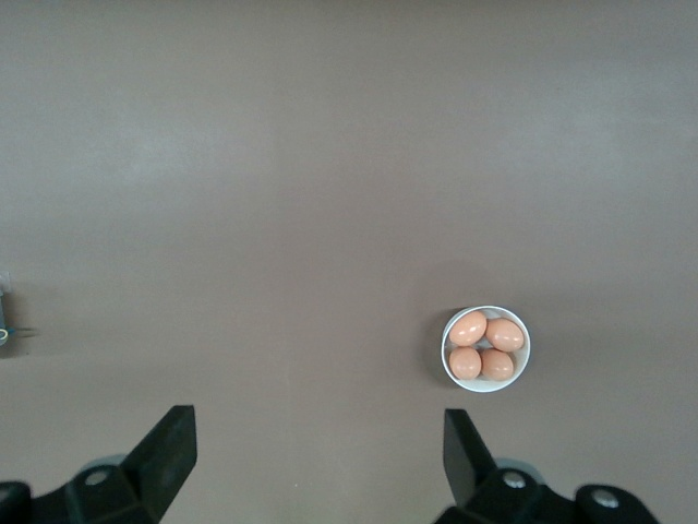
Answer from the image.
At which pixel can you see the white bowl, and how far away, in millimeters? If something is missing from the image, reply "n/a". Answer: (486, 313), 592 millimetres
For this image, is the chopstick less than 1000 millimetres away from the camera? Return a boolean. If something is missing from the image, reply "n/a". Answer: n/a
